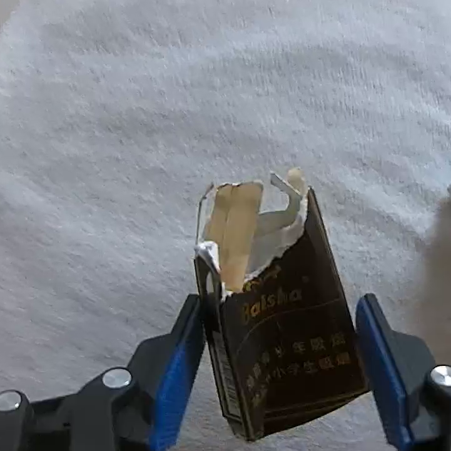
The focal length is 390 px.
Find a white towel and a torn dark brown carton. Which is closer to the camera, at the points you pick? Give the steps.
White towel: pixel (176, 52), depth ≈ 19.9 cm
Torn dark brown carton: pixel (279, 332), depth ≈ 11.9 cm
Comparison: 11.9 < 19.9
Answer: torn dark brown carton
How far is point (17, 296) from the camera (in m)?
0.140
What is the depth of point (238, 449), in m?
0.138
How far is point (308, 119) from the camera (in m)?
0.200
